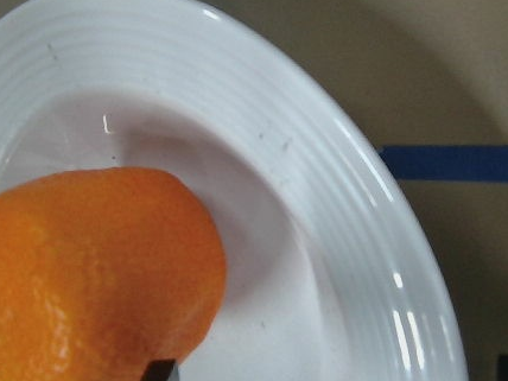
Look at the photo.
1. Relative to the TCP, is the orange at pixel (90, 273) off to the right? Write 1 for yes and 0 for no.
0
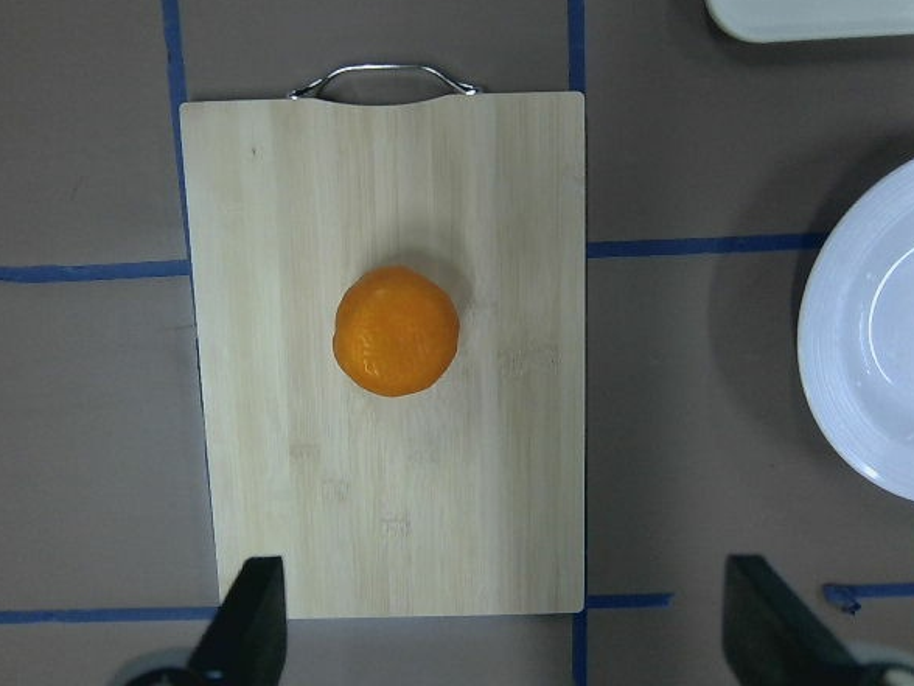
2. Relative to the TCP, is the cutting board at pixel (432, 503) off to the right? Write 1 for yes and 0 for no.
0
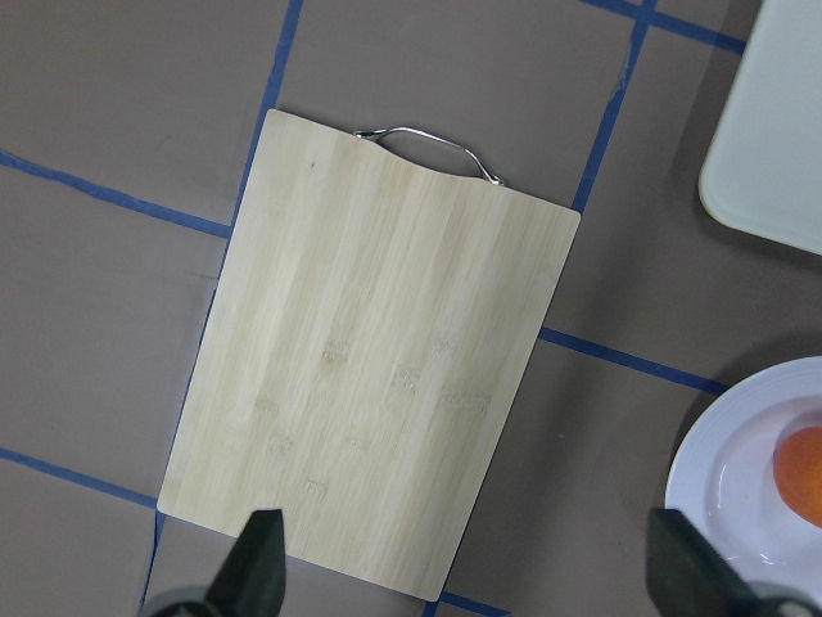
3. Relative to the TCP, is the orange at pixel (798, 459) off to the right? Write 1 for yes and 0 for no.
1
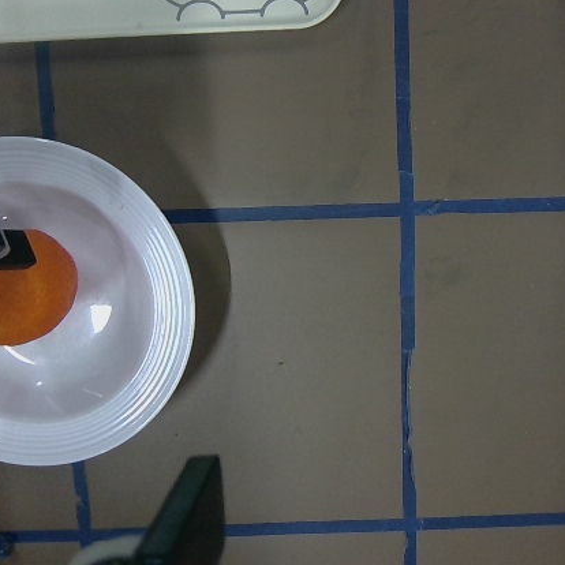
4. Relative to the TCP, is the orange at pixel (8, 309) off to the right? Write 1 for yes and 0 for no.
0
